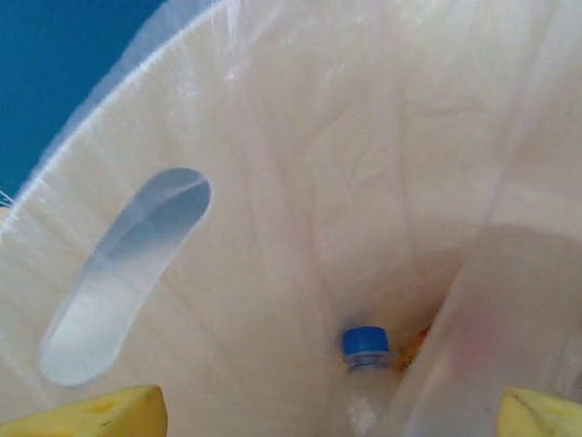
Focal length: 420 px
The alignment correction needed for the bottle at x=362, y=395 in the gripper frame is 0.8 in right and 4.6 in down.
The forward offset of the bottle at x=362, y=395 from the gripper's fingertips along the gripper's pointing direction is 4.8 in.
